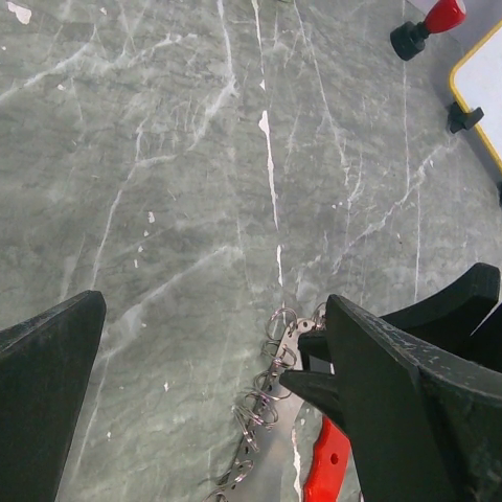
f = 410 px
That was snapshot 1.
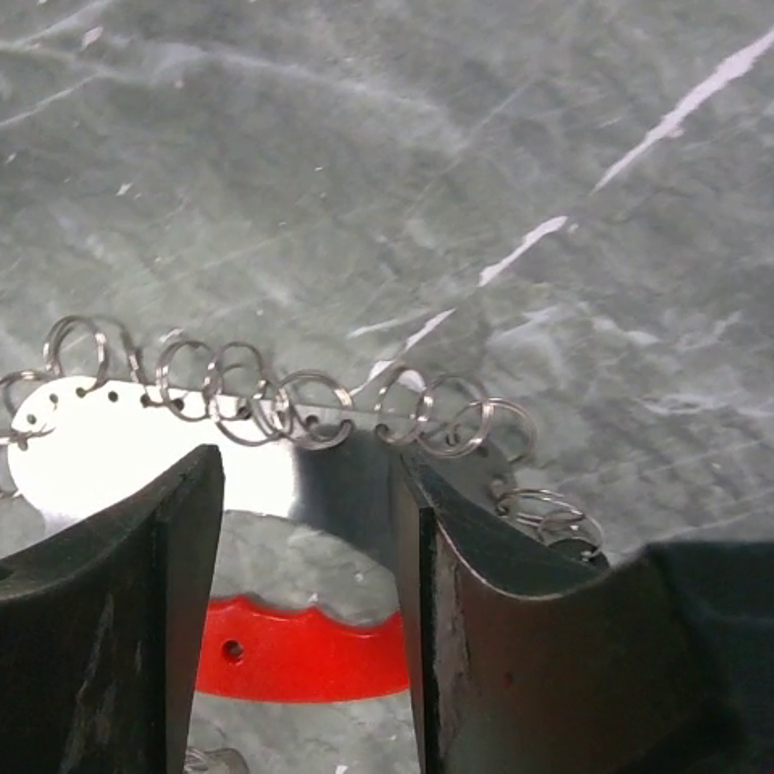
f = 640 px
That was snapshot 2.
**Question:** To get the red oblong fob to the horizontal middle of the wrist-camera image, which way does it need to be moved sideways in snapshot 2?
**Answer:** Right

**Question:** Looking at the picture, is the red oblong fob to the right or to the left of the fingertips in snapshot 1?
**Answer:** Right

